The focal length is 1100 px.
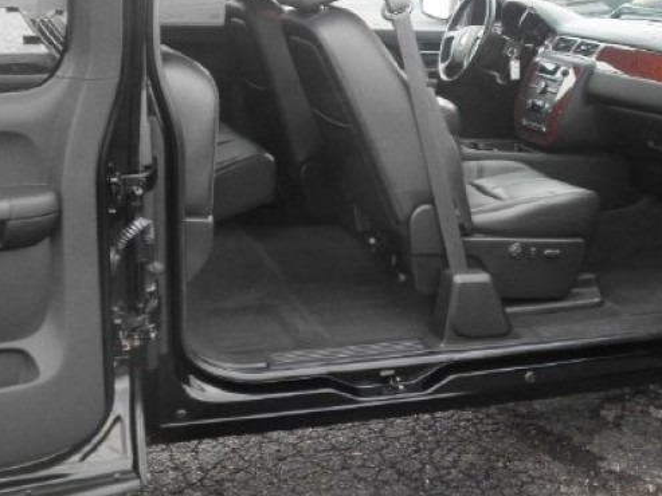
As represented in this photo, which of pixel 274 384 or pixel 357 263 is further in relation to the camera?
pixel 357 263

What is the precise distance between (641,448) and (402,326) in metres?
0.76

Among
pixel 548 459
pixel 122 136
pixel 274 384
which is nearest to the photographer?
pixel 122 136

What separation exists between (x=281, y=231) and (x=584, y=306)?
113cm

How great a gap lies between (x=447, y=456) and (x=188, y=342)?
93 cm

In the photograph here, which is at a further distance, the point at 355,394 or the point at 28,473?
the point at 355,394

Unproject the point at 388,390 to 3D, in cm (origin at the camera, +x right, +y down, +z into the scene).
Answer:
(14, 34, 266)

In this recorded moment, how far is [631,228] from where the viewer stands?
12.9 feet

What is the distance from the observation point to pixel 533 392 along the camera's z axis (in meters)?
2.78

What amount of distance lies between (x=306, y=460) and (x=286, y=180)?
109 cm

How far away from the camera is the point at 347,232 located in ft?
11.9

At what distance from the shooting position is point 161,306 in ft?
7.86

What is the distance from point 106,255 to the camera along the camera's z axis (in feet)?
7.00

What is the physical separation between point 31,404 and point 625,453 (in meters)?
1.70

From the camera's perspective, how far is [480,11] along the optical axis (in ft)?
14.0

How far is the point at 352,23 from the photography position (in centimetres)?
290

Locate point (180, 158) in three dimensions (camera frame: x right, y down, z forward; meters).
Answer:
(-0.32, -0.19, 2.34)

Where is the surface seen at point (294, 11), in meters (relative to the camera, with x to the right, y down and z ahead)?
(-0.10, -0.66, 3.03)

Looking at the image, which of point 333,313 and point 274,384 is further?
point 333,313

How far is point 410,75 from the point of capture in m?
2.73

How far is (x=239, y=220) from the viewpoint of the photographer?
12.5ft

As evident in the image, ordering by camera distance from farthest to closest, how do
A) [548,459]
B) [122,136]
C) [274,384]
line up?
[548,459] > [274,384] > [122,136]

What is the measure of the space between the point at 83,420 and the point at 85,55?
2.33 ft
